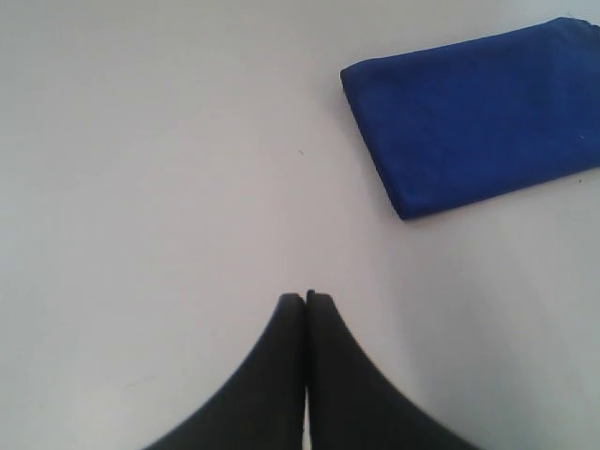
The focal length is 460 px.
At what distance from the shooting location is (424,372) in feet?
1.148

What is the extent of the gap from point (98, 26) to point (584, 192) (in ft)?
1.800

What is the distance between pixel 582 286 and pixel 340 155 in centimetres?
23.6

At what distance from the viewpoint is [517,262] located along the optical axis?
0.397 m

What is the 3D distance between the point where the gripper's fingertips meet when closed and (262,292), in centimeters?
26.5

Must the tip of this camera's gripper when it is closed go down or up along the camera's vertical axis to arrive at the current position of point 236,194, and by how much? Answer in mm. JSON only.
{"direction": "up", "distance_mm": 41}

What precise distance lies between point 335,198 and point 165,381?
20.8cm

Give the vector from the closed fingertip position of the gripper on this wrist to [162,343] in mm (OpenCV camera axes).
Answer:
(-106, 75, 238)

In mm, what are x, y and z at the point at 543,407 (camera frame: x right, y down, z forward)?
(177, 147, 337)

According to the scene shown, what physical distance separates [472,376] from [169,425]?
0.224 m

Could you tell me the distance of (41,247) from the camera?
1.302 feet

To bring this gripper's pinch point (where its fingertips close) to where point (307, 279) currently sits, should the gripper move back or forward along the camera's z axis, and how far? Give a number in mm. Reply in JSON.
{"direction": "forward", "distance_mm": 266}

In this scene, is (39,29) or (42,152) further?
(39,29)

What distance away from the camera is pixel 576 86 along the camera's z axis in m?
0.482

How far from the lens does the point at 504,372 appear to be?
349 mm

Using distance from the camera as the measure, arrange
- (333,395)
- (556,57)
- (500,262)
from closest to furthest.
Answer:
(333,395)
(500,262)
(556,57)

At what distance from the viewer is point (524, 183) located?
1.404 ft

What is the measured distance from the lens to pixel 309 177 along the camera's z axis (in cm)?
44.0

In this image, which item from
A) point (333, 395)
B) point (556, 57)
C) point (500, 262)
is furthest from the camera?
point (556, 57)

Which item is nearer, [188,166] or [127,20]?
[188,166]

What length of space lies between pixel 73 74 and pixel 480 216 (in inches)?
17.42

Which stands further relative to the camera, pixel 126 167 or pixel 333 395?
pixel 126 167

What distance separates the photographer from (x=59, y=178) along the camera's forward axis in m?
0.433

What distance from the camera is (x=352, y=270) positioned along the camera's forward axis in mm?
391

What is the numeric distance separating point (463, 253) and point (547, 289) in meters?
0.071

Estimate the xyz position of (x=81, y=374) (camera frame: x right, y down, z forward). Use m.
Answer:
(-0.161, 0.126, 0.345)

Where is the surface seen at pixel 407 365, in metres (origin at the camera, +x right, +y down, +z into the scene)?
(0.083, 0.122, 0.353)
